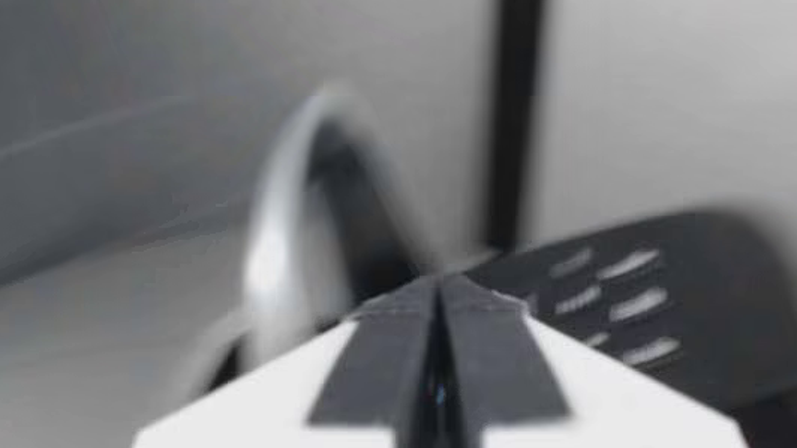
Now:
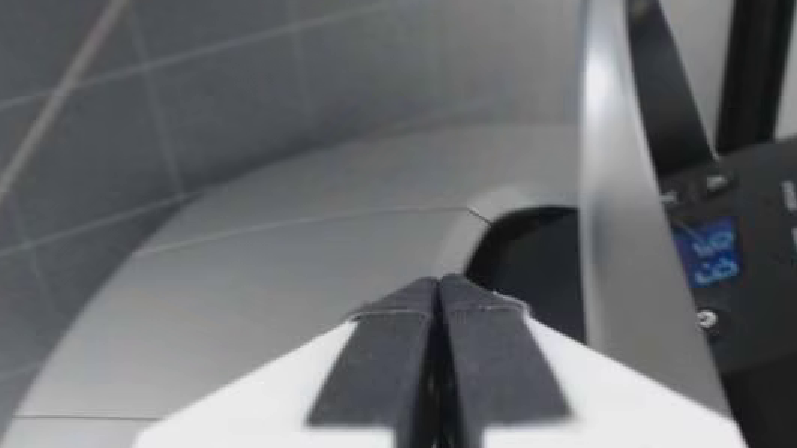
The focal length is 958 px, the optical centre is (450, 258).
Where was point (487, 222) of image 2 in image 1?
[219, 351]
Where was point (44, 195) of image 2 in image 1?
out of view
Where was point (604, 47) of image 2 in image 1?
[275, 238]
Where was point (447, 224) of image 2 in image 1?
[180, 354]
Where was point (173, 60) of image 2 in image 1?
out of view
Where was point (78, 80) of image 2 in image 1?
out of view
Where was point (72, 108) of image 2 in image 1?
out of view
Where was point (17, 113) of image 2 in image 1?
out of view
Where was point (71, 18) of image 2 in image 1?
out of view
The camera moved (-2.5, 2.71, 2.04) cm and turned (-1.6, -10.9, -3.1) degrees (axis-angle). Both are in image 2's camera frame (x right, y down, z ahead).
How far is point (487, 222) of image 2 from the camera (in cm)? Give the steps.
Same point in image 1: (219, 351)
Lens distortion: small
Corrected for the turn = (219, 351) rotated by (1.6, 10.9, 3.1) degrees = (402, 314)
Disparity in y = 314 - 222 = 92 px
Pixels from centre = 314 - 258 = 56 px
Depth = (focal length * move down - pixels from centre * move ahead) / disparity = (958 * 2.71 - 56 * 2.04) / 92 = (2596.18 - 114.24) / 92 = 2481.94 / 92 = 27.0 cm
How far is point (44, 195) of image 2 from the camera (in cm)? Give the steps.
Same point in image 1: out of view, so can't triangulate
Depth ~ 32.4 cm
